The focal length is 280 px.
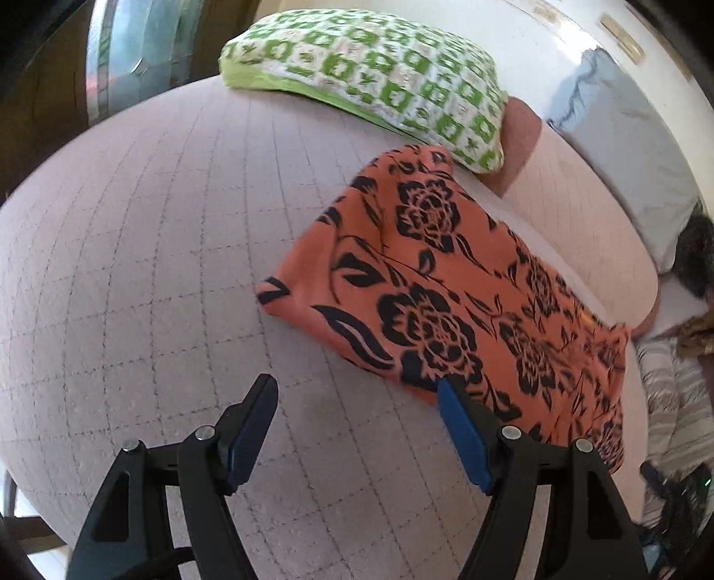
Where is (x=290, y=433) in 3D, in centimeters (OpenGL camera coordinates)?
(-3.6, -6.9, -12.9)

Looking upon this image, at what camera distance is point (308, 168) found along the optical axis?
0.257 meters

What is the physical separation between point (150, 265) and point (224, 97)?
0.342 m

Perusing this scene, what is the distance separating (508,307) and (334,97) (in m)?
0.377

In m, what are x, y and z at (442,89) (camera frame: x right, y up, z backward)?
(0.130, 0.326, -0.305)

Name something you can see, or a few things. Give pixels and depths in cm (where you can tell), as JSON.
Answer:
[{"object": "orange cloth", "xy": [447, 313], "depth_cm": 16.8}, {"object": "quilted bed", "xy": [156, 277], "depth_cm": 14.3}, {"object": "grey pillow", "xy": [625, 147]}, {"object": "green pillow", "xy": [379, 67]}]

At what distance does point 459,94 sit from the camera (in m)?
0.309

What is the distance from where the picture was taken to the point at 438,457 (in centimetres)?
15.3

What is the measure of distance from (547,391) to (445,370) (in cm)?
11.1

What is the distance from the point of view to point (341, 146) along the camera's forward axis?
308 millimetres

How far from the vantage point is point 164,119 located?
23.0cm

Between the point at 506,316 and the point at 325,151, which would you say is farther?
the point at 325,151

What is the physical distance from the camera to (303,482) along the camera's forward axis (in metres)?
0.117

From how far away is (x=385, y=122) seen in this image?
368mm

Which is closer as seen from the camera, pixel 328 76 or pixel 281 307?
pixel 281 307

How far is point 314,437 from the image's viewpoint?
0.436 ft

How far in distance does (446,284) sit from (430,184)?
10.7 cm

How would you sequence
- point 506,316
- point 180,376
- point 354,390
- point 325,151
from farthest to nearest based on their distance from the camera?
1. point 325,151
2. point 506,316
3. point 354,390
4. point 180,376
